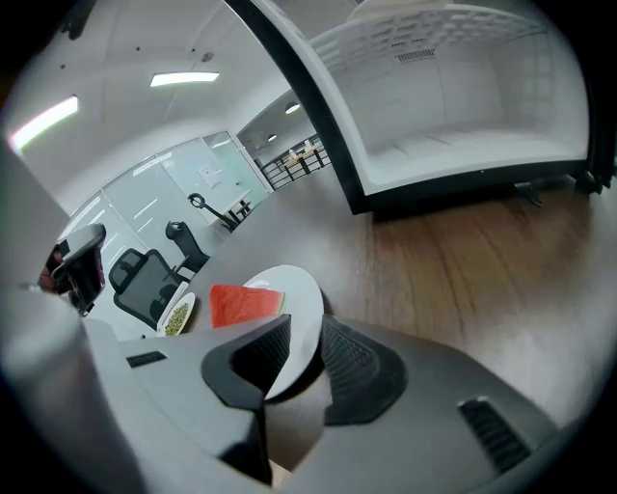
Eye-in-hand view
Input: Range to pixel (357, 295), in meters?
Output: 0.127 meters.
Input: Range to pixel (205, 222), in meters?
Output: 2.369 meters.
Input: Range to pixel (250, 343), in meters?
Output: 0.060 meters.
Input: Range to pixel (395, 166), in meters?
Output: 0.147 meters.
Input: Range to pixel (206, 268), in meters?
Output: 0.419 meters.
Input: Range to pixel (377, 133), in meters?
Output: 0.245 meters.
